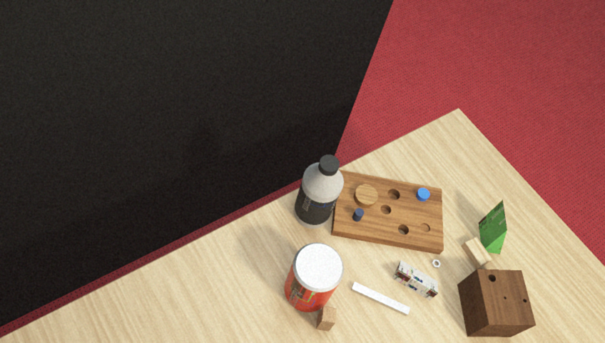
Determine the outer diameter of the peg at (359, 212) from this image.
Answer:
approximately 1.6 cm
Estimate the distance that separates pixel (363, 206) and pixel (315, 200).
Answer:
approximately 12.6 cm
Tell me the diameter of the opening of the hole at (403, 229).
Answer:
approximately 1.9 cm
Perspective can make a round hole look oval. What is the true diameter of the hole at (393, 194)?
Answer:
approximately 2.3 cm
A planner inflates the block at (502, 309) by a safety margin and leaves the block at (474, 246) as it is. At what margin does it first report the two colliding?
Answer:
approximately 2.8 cm
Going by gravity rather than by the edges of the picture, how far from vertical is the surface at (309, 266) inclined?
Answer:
approximately 90°
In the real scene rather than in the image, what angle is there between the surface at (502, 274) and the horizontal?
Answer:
approximately 0°
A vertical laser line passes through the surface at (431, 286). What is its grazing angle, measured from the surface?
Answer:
approximately 48°
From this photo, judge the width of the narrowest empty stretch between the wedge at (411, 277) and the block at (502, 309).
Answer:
approximately 3.4 cm
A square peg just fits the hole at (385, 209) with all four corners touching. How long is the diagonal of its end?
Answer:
approximately 1.9 cm
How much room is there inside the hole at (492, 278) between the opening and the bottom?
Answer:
approximately 1.4 cm
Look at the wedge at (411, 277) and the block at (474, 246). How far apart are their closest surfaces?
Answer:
approximately 7.7 cm
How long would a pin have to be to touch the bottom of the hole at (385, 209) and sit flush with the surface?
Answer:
approximately 1.3 cm
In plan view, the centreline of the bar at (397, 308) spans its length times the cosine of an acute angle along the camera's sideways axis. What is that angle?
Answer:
approximately 23°
